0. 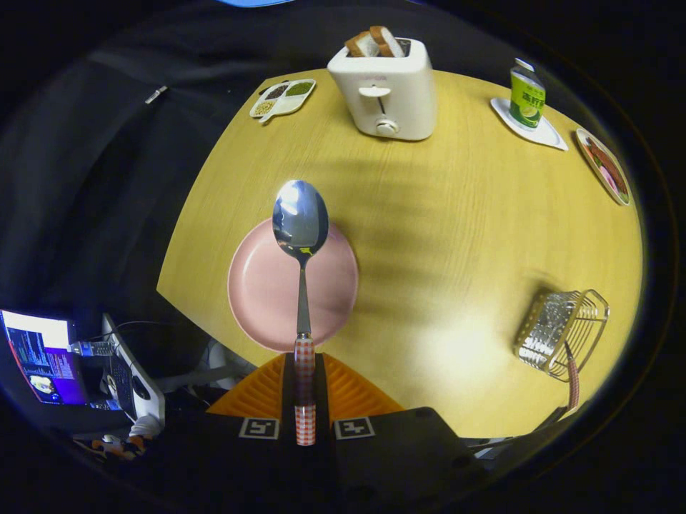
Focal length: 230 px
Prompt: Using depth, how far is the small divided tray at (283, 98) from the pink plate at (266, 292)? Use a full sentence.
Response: Between the small divided tray at (283, 98) and the pink plate at (266, 292), the distance is 48.9 centimeters.

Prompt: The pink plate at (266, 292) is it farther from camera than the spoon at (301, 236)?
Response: Yes

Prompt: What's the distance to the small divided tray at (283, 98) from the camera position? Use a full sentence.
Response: As far as I can tell, the small divided tray at (283, 98) is 40.7 centimeters from the camera.

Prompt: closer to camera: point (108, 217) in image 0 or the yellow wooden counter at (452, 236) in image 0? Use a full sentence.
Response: The nearer to the camera, of point (108, 217) in image 0 and the yellow wooden counter at (452, 236) in image 0, is the yellow wooden counter at (452, 236) in image 0.

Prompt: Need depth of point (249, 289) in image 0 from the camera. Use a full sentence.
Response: Looking through the camera, point (249, 289) in image 0 is about 33.1 centimeters away.

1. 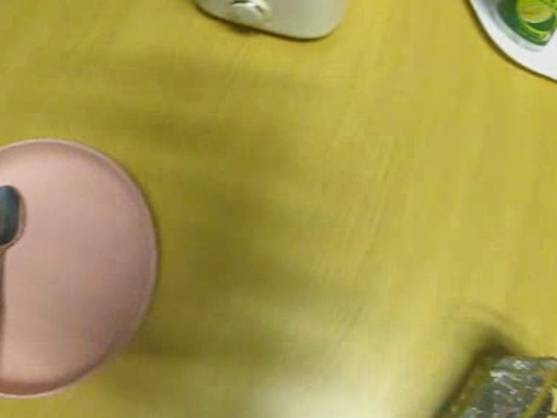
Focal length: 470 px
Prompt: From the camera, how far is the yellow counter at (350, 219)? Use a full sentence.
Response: The image puts the yellow counter at (350, 219) at a depth of 32.6 centimeters.

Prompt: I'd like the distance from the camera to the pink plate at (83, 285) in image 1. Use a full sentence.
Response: The pink plate at (83, 285) in image 1 lies at roughly 30.4 centimeters from the camera.

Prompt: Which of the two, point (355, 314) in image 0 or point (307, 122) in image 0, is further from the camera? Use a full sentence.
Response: Between point (307, 122) in image 0 and point (355, 314) in image 0, the one that lies farther from the camera is point (307, 122) in image 0.

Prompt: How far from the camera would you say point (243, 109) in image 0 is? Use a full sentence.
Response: Point (243, 109) in image 0 lies at roughly 47.2 centimeters from the camera.

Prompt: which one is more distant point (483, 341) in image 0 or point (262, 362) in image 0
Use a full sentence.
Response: In terms of distance to the camera, between point (483, 341) in image 0 and point (262, 362) in image 0 the larger belongs to point (262, 362) in image 0.

